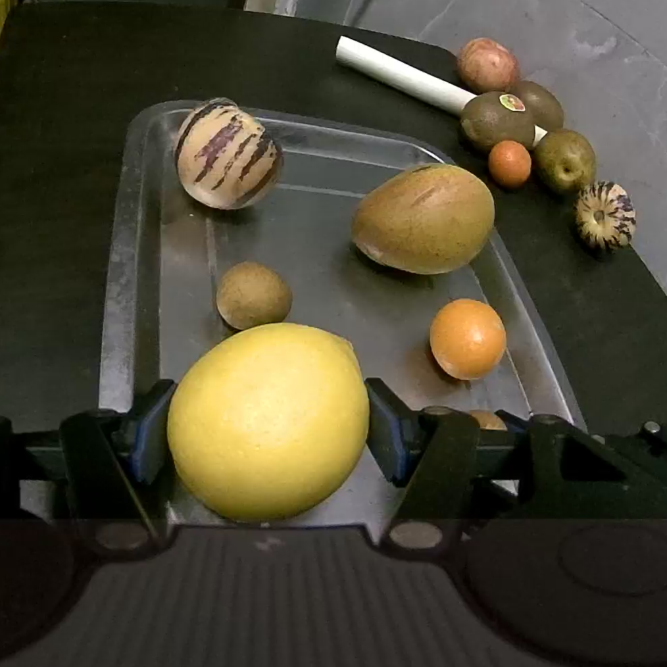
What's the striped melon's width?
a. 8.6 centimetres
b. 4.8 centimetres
b.

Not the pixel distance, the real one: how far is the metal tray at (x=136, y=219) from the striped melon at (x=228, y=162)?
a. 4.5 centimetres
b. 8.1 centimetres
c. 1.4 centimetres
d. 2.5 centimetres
a.

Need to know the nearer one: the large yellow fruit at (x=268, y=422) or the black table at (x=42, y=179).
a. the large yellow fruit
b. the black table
a.

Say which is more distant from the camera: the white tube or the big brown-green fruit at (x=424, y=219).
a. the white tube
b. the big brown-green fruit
a.

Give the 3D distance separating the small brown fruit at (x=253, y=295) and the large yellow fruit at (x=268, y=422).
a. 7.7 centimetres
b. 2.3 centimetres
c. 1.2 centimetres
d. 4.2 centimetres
a.

